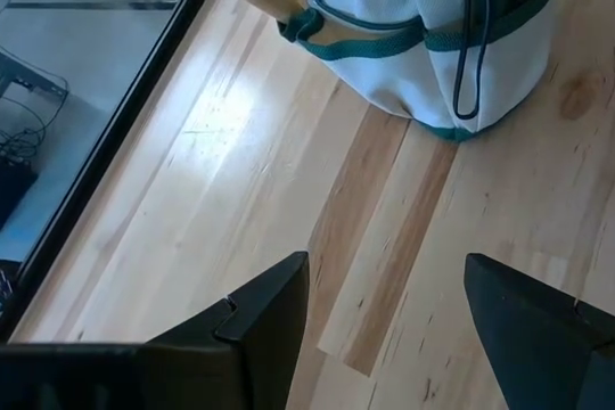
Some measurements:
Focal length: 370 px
Relative to the camera, the bag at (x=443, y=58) sits at a depth of 188 mm.
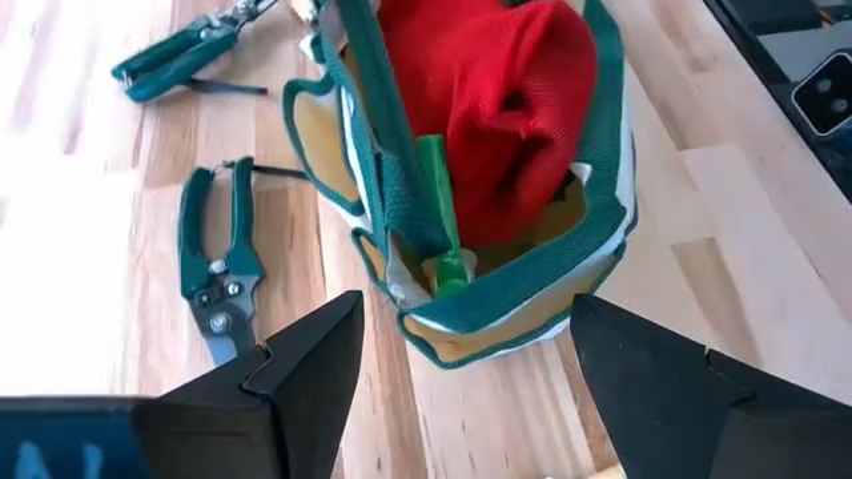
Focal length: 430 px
Relative to the camera, the red glove sits at a depth of 145 mm.
